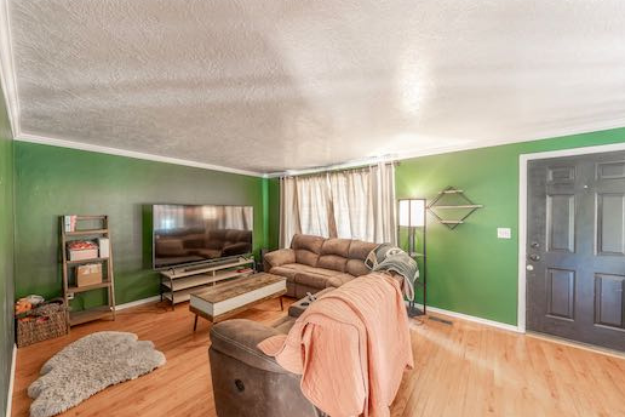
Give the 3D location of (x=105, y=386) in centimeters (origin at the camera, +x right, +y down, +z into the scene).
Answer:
(-161, 140, 212)

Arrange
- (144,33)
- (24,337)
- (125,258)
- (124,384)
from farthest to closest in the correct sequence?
(125,258), (24,337), (124,384), (144,33)

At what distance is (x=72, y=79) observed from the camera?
189 centimetres

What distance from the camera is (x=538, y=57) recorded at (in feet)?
5.03

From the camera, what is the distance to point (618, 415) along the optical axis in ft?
5.70

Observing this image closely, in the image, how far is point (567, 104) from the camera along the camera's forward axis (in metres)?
2.19

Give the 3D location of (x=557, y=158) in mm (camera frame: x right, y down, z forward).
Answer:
(2678, -544, 2768)

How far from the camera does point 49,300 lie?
324 centimetres

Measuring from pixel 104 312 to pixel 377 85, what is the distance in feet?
13.4

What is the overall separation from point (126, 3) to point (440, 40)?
151cm

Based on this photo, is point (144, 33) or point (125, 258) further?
point (125, 258)

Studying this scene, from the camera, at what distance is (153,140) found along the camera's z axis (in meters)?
3.35

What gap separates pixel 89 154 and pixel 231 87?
2.83 m

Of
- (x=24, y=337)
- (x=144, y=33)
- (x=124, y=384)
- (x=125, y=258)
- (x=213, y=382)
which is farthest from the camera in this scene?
(x=125, y=258)

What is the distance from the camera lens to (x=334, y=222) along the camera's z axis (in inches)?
188

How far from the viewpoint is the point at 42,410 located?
1.85 m

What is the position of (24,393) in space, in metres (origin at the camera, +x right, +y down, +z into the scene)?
(-2.19, 1.41, 2.08)

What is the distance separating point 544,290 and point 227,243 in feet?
14.9

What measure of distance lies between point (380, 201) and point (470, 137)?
1493mm

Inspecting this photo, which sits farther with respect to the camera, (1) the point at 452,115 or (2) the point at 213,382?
(1) the point at 452,115

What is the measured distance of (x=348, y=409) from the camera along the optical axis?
1176mm

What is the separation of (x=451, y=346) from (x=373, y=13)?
9.99ft

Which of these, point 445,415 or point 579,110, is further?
point 579,110
